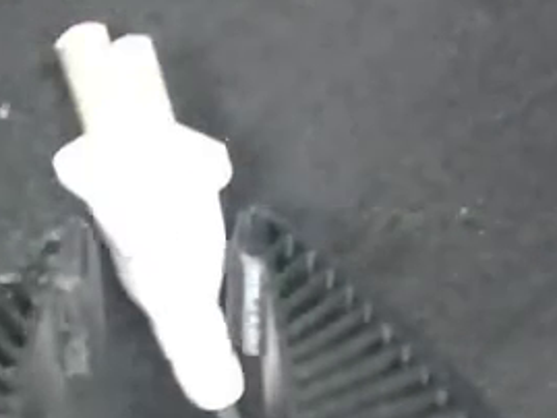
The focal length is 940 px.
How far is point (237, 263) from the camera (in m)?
0.12
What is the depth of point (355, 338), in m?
0.10
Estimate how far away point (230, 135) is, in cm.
12.8
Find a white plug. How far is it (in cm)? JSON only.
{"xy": [148, 176], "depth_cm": 11.4}
